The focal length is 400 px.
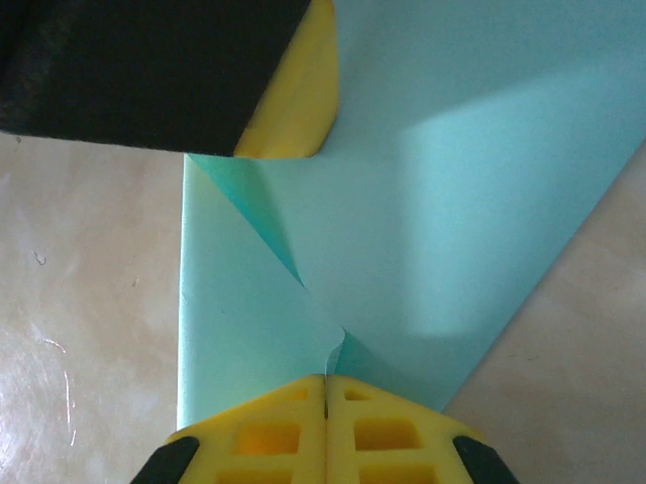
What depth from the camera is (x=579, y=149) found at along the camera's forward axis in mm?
86

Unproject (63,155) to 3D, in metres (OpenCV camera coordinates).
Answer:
(-0.099, -0.035, 0.150)

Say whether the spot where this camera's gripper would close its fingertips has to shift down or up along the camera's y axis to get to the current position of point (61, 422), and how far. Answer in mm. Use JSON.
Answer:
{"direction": "down", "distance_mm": 22}

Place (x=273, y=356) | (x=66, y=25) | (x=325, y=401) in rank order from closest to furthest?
(x=66, y=25), (x=325, y=401), (x=273, y=356)

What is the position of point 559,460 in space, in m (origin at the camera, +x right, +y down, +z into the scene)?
(0.047, 0.043, 0.078)

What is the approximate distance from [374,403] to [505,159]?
62mm

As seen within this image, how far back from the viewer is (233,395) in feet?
0.350

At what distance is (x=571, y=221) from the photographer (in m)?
0.084

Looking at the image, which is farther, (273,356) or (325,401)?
(273,356)

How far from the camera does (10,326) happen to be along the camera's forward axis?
14.4cm

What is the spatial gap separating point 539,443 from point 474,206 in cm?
5.2

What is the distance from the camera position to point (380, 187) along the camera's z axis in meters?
0.102

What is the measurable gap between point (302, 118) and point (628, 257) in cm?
7.4

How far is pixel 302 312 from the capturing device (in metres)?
0.103

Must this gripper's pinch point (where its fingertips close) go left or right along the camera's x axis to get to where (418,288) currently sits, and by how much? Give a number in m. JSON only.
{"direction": "right", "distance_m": 0.022}

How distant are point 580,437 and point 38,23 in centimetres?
11.3

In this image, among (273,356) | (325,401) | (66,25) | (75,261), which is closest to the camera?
(66,25)

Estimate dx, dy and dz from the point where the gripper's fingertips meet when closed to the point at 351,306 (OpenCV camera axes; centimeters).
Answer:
(0.6, -2.0, 0.6)

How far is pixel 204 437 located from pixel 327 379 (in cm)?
3.1

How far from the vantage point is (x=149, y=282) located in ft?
0.406

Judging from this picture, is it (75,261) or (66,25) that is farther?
(75,261)

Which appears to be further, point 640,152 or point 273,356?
point 273,356

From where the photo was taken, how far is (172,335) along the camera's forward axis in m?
0.117

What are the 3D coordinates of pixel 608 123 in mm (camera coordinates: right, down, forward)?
(62, -27, 85)

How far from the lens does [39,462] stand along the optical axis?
0.128 meters

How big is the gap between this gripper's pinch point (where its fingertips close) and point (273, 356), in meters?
0.019

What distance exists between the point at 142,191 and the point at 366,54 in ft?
0.273
